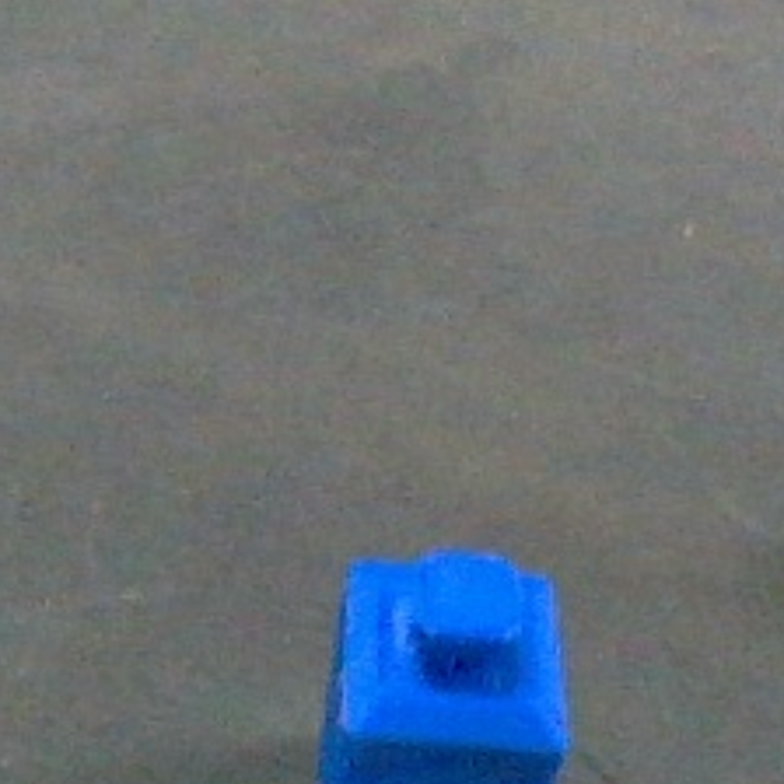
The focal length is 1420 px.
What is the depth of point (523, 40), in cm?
67.6
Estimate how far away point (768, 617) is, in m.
0.407
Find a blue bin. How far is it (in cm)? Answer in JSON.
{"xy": [449, 712], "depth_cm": 28.6}
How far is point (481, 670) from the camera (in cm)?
29.1
